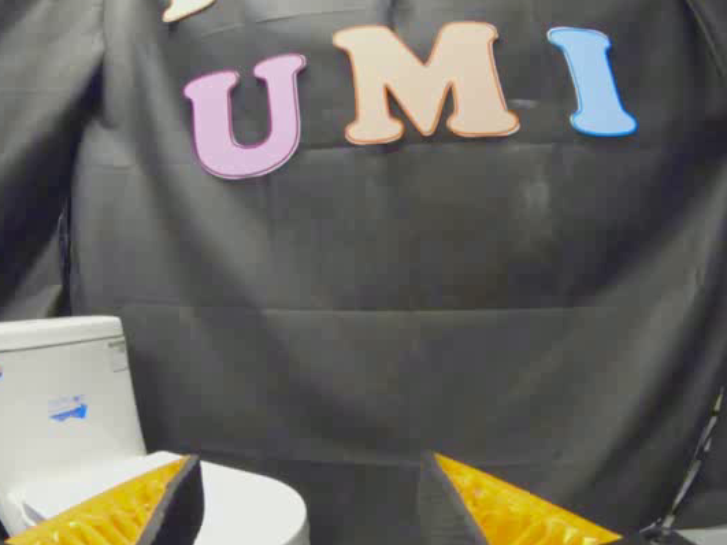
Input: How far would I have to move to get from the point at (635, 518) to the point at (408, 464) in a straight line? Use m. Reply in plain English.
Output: Measured in 3D, the distance from the point at (635, 518) to the point at (408, 464) is 0.638 m.
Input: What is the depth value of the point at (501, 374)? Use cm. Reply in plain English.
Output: The point at (501, 374) is at a depth of 83.4 cm.
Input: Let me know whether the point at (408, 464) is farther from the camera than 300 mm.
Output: Yes
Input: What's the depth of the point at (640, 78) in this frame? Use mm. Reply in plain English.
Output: The z-distance from the camera to the point at (640, 78) is 761 mm.
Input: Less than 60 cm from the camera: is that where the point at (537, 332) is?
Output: No
